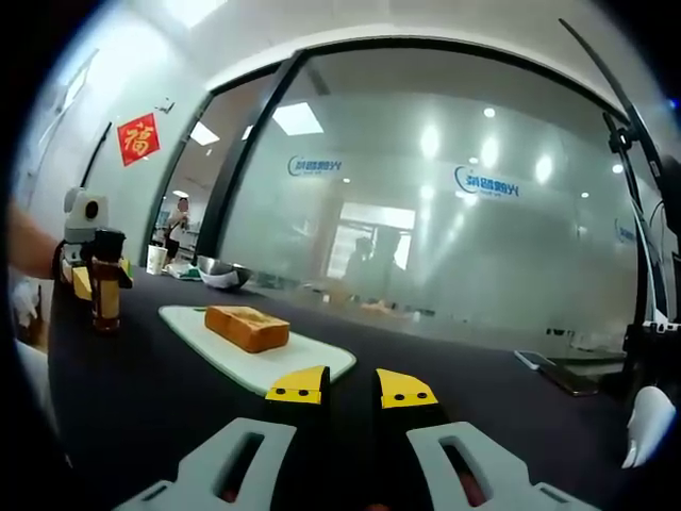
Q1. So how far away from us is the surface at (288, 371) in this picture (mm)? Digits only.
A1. 222

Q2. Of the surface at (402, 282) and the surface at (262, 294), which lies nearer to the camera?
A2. surface at (402, 282)

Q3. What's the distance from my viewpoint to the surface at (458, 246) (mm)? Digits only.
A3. 651

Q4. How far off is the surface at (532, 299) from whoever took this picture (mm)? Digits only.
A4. 553

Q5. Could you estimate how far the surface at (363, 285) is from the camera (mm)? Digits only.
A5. 720

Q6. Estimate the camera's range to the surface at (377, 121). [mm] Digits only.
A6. 793

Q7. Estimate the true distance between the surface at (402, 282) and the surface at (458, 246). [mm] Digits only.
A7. 211

